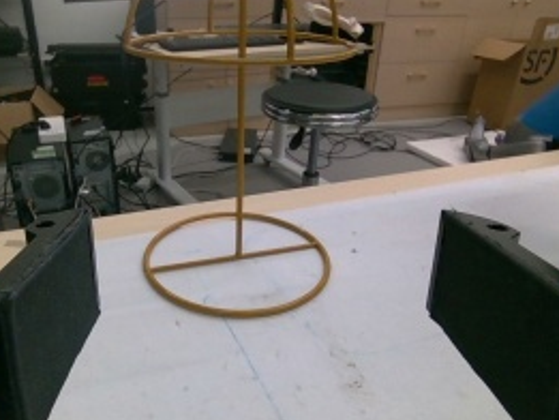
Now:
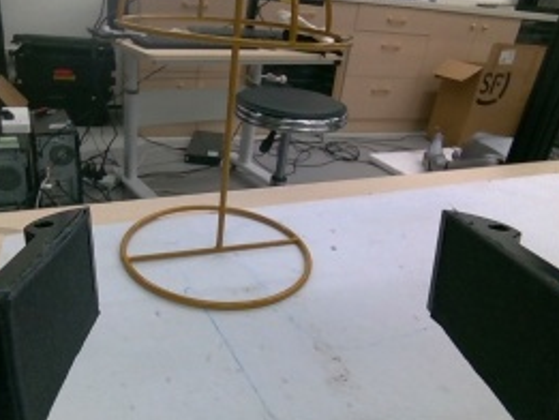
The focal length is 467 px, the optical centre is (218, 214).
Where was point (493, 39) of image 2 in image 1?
[537, 14]
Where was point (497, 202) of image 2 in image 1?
[531, 194]
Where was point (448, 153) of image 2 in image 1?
[491, 137]
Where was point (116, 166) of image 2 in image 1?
[151, 168]
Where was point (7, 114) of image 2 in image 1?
[44, 124]
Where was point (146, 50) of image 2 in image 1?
[173, 53]
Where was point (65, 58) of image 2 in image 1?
[97, 65]
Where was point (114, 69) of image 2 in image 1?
[145, 72]
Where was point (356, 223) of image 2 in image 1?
[378, 224]
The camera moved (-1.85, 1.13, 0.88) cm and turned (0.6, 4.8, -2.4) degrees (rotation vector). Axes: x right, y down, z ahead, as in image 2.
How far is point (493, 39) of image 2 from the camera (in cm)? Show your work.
In image 1: (537, 14)
Lens distortion: small
Corrected for the turn = (537, 14) rotated by (-0.6, -4.8, 2.4) degrees = (489, 42)
Disparity in x = 489 − 493 = -4 px, too small to triangulate
Estimated depth ≈ 315.4 cm
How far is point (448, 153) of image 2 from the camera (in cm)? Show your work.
In image 1: (491, 137)
Lens distortion: small
Corrected for the turn = (491, 137) rotated by (-0.6, -4.8, 2.4) degrees = (443, 155)
Disparity in x = 443 − 448 = -5 px, too small to triangulate
Estimated depth ≈ 256.2 cm
